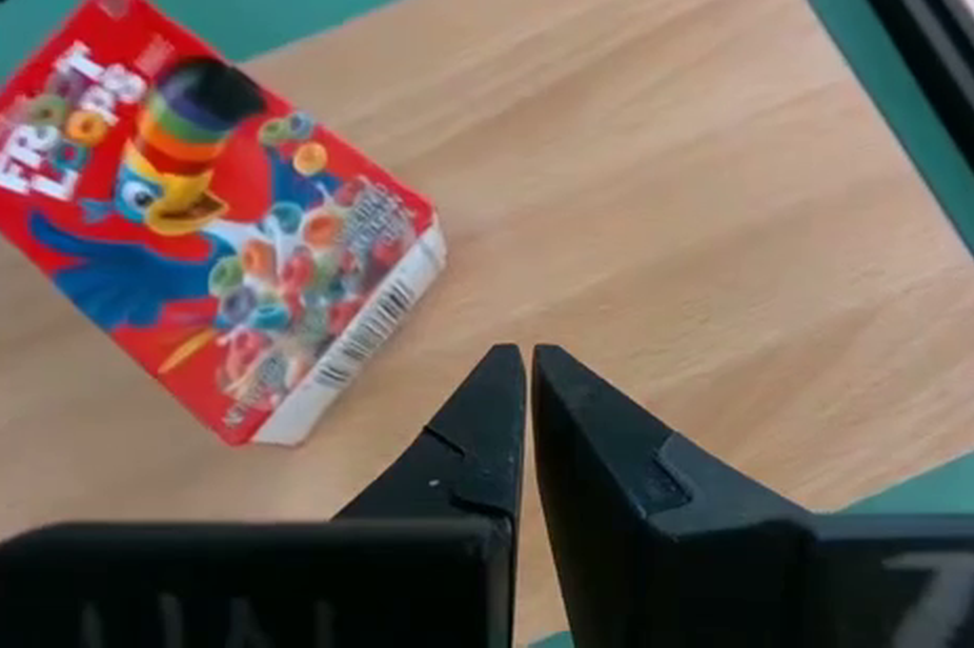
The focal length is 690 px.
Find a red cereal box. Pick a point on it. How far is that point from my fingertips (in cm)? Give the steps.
Where the fingertips would meet: at (541, 385), depth ≈ 10.9 cm
Red cereal box: at (217, 228), depth ≈ 17.0 cm
Forward = object depth - fingertip depth = 17.0 - 10.9 = 6.1 cm
Right of the fingertips ≈ -7.4 cm
Down from the fingertips ≈ -2.8 cm
Total distance = √(forward² + right² + down²) = √(6.1² + (-7.4)² + (-2.8)²) = 10.0 cm
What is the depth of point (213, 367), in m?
0.16
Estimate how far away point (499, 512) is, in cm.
6.0
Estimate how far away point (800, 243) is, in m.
0.20
